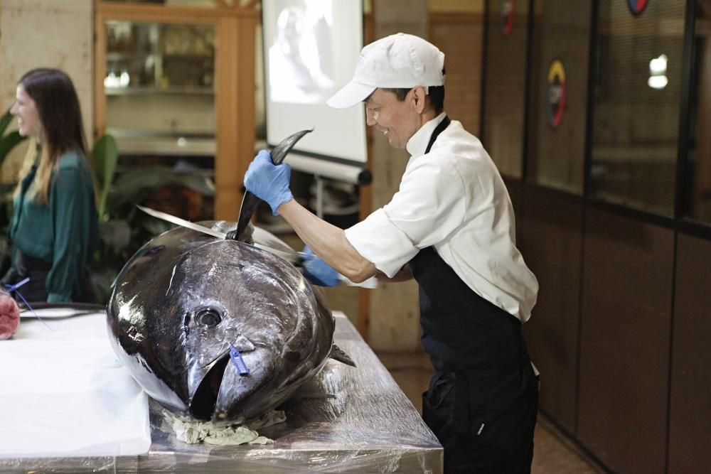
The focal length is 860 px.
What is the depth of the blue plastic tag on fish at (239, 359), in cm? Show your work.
Edge pixels: (230, 346), (245, 375)
Actual size ≈ 5.9 cm
Apparent size = √((245 − 230)² + (375 − 346)²) = 33 px
Depth = focal length × actual size ÷ apparent size = 860 × 5.9 ÷ 33 = 153.8 cm
